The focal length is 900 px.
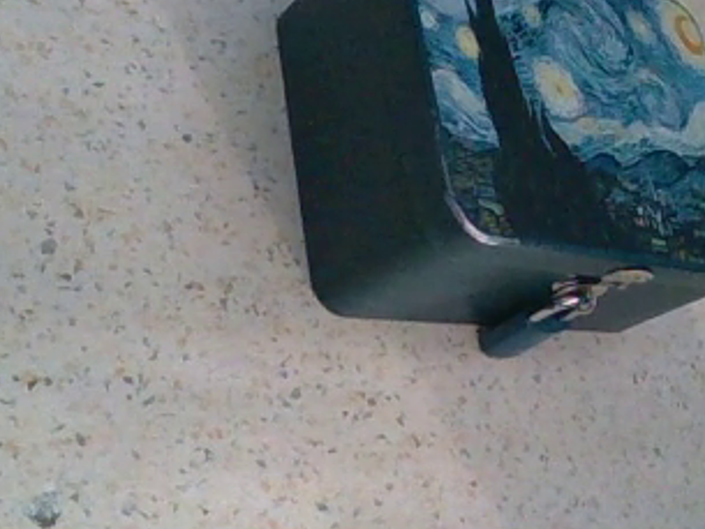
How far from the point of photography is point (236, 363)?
27.6cm

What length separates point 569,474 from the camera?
13.46 inches

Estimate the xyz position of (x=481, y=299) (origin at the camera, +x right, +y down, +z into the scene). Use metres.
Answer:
(0.044, 0.012, 0.305)

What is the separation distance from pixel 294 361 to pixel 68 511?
84 millimetres

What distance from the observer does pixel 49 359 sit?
245 mm

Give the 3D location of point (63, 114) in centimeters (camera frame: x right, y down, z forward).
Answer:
(-8.6, -4.5, 27.4)

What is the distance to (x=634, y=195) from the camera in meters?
0.302

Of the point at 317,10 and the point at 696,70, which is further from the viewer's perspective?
the point at 696,70

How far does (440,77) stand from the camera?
26.3 centimetres

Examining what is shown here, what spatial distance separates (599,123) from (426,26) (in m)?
0.076

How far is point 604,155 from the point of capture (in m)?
0.299

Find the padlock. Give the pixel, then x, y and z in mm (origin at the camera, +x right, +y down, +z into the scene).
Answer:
(565, 310), at (77, 17, 320)

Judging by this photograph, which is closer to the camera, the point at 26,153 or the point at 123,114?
the point at 26,153

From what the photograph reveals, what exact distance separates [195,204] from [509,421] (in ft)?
0.460

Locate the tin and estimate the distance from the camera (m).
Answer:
(525, 118), 0.280 m

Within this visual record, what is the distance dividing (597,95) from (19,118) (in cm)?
18.9

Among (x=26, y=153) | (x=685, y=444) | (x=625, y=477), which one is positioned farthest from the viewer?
(x=685, y=444)

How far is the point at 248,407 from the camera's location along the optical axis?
27.3 cm

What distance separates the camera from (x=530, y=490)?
1.072 ft
